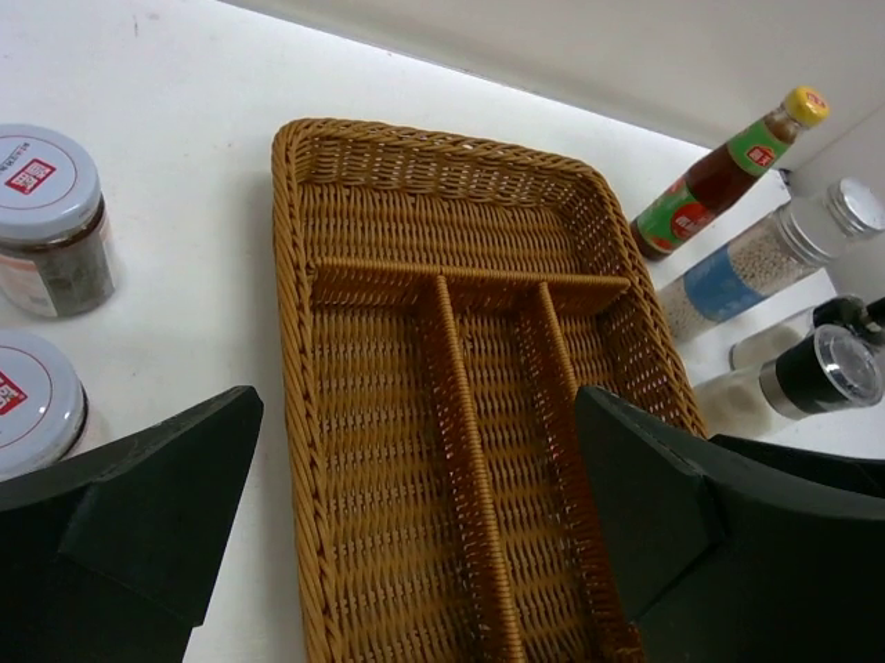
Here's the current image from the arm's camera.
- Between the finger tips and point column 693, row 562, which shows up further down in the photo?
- point column 693, row 562
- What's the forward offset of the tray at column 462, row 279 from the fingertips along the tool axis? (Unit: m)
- 0.188 metres
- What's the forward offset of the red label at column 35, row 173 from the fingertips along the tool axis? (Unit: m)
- 0.141 metres
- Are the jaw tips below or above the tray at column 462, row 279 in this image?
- below
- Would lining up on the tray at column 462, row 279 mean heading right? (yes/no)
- yes
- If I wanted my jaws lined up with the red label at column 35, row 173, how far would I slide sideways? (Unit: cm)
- 18.5 centimetres to the left
